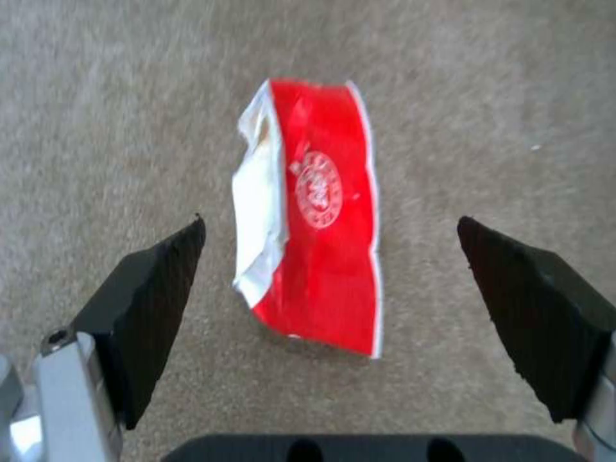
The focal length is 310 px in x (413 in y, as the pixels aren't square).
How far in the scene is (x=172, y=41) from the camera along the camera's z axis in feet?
0.802

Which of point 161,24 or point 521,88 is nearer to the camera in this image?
point 161,24

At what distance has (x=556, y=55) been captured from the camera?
0.328m

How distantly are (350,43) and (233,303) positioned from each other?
200mm

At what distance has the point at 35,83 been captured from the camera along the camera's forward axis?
0.217 meters

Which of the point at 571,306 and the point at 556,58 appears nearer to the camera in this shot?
the point at 571,306

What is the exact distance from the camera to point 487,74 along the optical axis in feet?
0.987

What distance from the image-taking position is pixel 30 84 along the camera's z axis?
216 mm

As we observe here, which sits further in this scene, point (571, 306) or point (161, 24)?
point (161, 24)

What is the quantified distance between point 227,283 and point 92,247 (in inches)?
3.69

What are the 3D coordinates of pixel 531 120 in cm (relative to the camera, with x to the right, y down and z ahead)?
(21.8, -7.9, 30.3)

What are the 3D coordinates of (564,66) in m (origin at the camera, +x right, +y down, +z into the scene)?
(0.272, -0.129, 0.328)

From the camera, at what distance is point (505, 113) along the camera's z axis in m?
0.297

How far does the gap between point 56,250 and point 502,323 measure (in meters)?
0.257

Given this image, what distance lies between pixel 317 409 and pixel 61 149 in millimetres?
230

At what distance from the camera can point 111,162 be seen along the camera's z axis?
0.222m

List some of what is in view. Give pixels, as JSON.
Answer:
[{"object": "cup", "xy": [314, 211]}]

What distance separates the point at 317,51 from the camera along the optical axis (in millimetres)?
274
